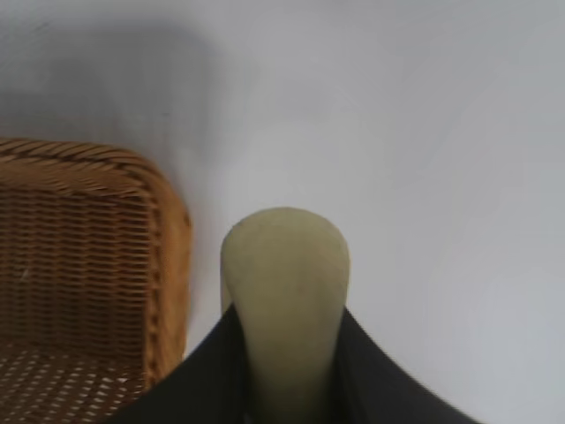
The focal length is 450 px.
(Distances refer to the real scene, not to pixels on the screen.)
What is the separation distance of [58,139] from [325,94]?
7.73 inches

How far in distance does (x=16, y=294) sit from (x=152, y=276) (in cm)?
17.0

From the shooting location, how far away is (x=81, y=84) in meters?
0.329

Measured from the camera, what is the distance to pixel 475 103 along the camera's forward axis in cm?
29.1

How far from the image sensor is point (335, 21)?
30.3 centimetres

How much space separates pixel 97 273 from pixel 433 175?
0.796 feet

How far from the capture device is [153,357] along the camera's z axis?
0.765ft

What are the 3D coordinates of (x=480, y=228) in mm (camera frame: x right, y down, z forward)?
(125, 17, 292)

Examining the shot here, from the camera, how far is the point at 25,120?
0.337m

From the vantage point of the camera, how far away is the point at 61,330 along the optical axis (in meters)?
0.333

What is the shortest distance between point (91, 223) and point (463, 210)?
0.256 m

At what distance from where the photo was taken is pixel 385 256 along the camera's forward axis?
0.989 ft

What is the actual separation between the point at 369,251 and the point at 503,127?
11.5cm

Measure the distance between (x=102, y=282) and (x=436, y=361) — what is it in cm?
23.6

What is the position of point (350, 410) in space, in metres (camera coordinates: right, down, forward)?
(0.010, 0.031, 0.068)

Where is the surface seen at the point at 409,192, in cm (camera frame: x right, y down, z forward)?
(8.1, -0.7, 29.8)

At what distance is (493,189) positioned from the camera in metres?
0.290

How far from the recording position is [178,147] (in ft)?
1.053
